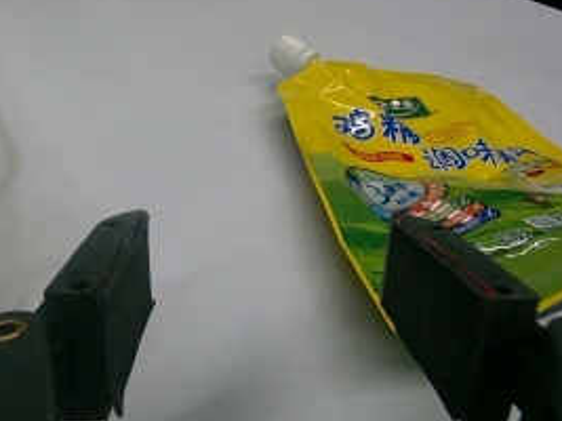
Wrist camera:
Is the point at column 409, row 327 at less than 18 cm from the camera? yes
Give a pixel on the pouch, and its distance along the optical axis in centimetres. column 449, row 167, 22 cm
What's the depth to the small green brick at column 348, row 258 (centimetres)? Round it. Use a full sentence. I can't answer that: there isn't a small green brick in the photo.
